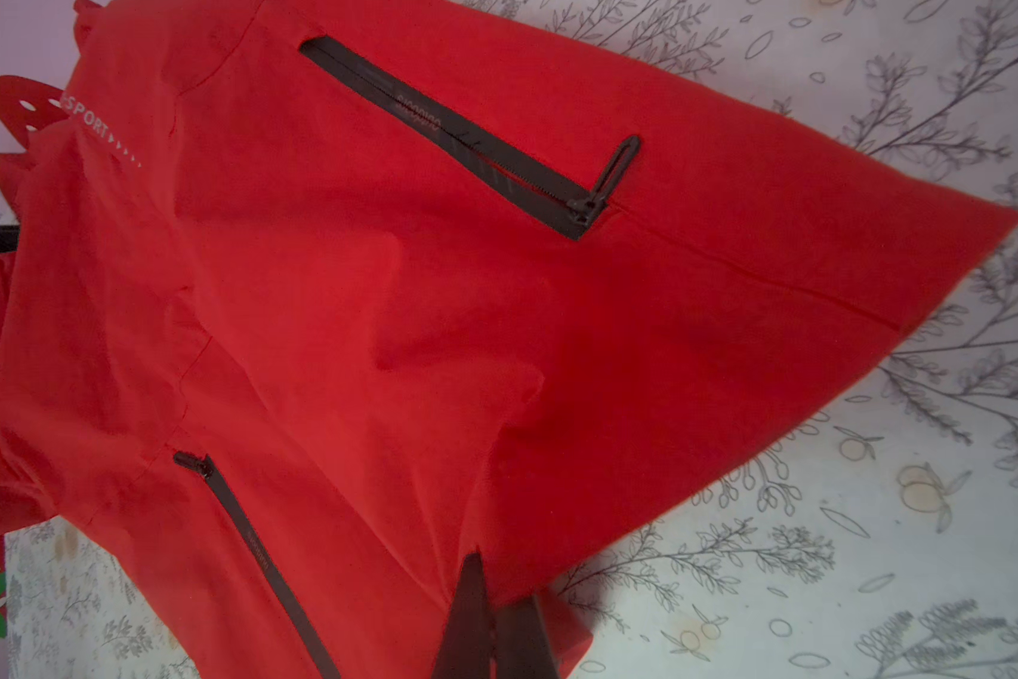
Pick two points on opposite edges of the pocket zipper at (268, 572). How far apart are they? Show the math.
True size ≈ 16.9 cm
Opposite edges: (187, 452), (340, 678)
Size in the image = √((340 - 187)² + (678 - 452)²) = 273 px
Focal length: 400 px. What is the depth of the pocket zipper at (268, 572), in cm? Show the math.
Distance from the camera = focal length × true size / size in the image = 400 × 16.9 / 273 = 24.8 cm
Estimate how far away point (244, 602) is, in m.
0.247
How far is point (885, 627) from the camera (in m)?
0.130
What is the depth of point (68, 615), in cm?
45.0
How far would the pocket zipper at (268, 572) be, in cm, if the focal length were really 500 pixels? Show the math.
Distance from the camera = focal length × true size / size in the image = 500 × 16.9 / 273 = 31.0 cm
